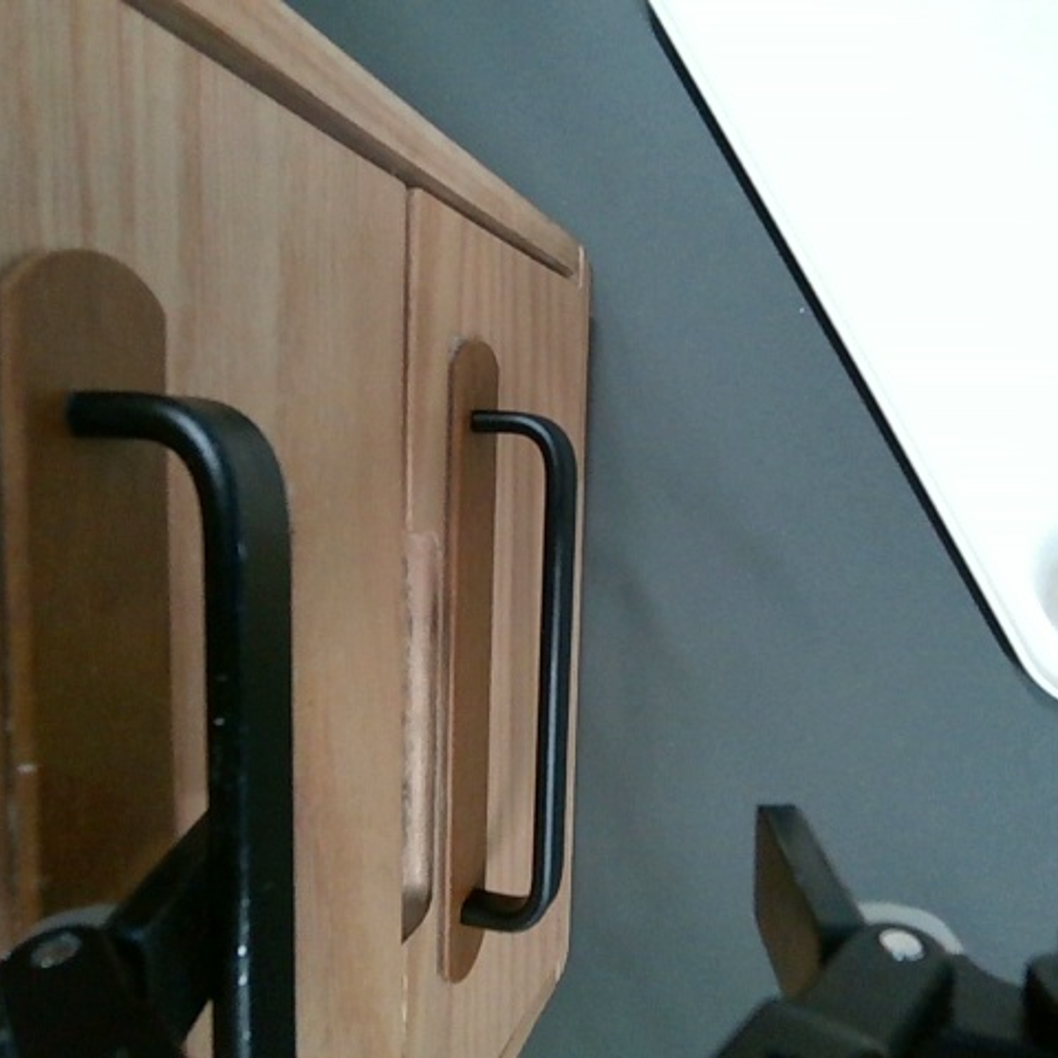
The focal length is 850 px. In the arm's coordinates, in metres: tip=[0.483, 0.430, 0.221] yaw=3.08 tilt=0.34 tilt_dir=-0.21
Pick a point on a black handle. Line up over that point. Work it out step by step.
Black handle: at (503, 913)
Where the gripper would land: (707, 604)
Offset right in the picture: about -0.046 m
Offset up in the picture: about -0.083 m
Picture right, in the arm's axes = (cos(yaw), sin(yaw)) = (cos(3.08), sin(3.08)) = (-0.998, 0.062)
Picture up, in the arm's axes = (-sin(yaw), cos(yaw)) = (-0.062, -0.998)
Move = offset right * picture right + offset up * picture up = -0.046 * (-0.998, 0.062) + (-0.083) * (-0.062, -0.998) = (0.051, 0.080) m
Target = tip + move = (0.483, 0.430) + (0.051, 0.080) = (0.534, 0.510) m
Length of the move = sqrt(0.051^2 + 0.080^2) = 0.095 m
Lined up before the move (within 0.02 m)? 0.095 >= 0.02, so no
